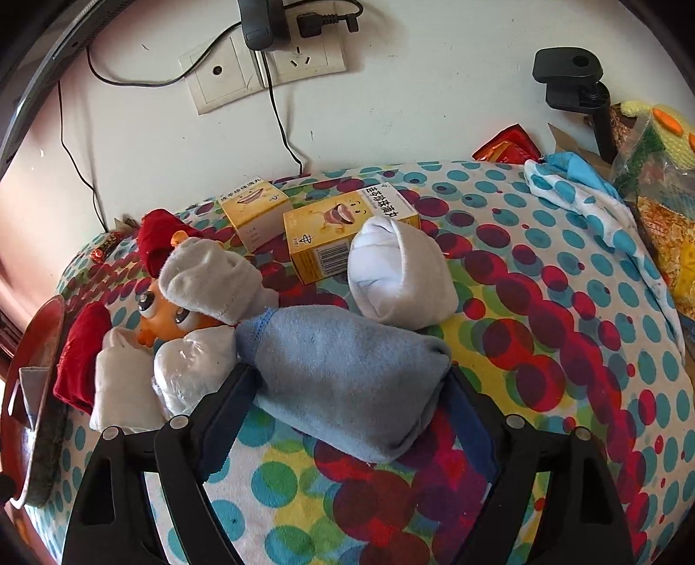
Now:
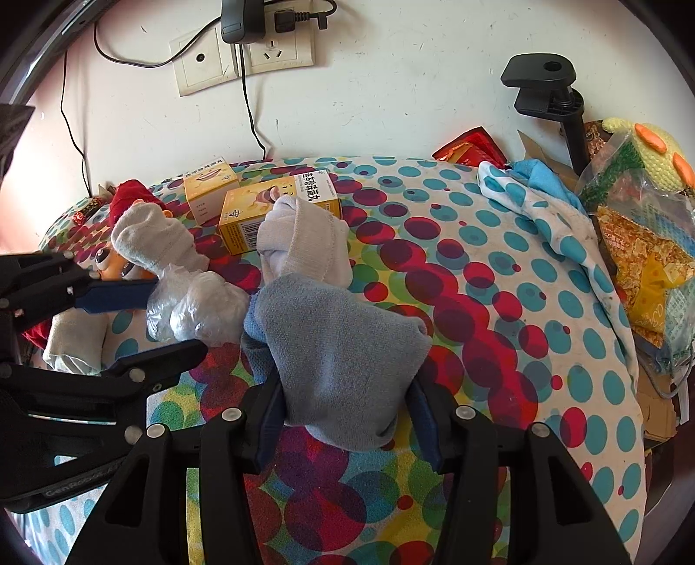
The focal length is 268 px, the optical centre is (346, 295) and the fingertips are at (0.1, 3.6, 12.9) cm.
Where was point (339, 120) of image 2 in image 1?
[377, 127]
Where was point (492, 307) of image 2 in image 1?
[573, 309]
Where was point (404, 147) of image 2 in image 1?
[445, 150]
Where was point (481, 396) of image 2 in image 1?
[581, 394]
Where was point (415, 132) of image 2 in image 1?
[454, 134]
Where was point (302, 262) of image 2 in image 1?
[418, 289]
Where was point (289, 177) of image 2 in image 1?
[351, 193]
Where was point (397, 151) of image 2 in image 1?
[440, 155]
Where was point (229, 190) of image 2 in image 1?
[285, 212]
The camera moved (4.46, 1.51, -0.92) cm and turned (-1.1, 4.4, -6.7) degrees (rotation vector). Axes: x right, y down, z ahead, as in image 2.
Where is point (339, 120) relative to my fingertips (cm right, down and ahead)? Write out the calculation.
Same point in image 1: (377, 127)
Lens distortion: too large to triangulate
Depth ≈ 25.4 cm
Right of the camera ≈ -0.8 cm
Down from the camera ≈ -19.6 cm
From the fingertips = (right, down, depth) - fingertips = (-0.8, -19.6, 25.4) - (0.1, 3.6, 12.9) = (-0.9, -23.2, 12.5) cm
Between the fingers? no
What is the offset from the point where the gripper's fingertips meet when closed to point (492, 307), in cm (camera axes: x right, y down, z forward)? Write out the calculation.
Same point in image 1: (573, 309)
Lens distortion: too large to triangulate
Depth ≈ 14.6 cm
Right of the camera ≈ 8.9 cm
Down from the camera ≈ 0.7 cm
From the fingertips = (right, down, depth) - fingertips = (8.9, 0.7, 14.6) - (0.1, 3.6, 12.9) = (8.8, -2.9, 1.7) cm
Between the fingers? no
